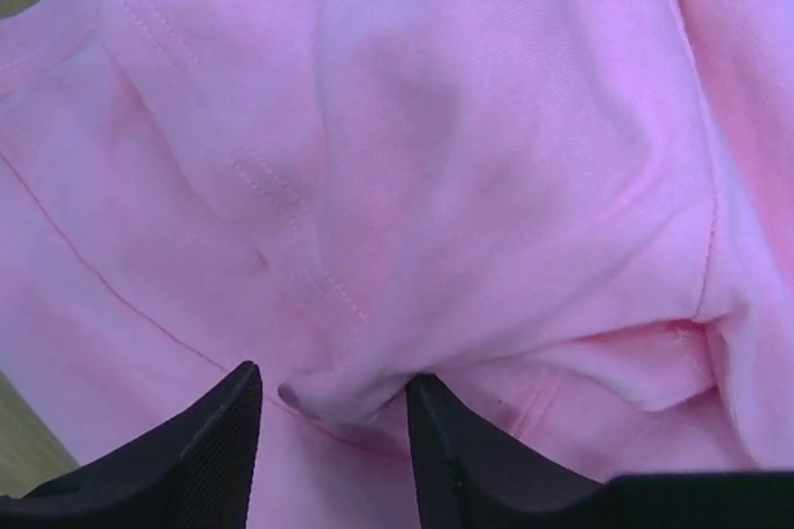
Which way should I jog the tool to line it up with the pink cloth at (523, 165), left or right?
right
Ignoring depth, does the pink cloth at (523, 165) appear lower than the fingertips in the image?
no
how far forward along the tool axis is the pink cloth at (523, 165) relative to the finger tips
0.5 inches
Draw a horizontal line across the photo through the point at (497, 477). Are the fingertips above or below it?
above
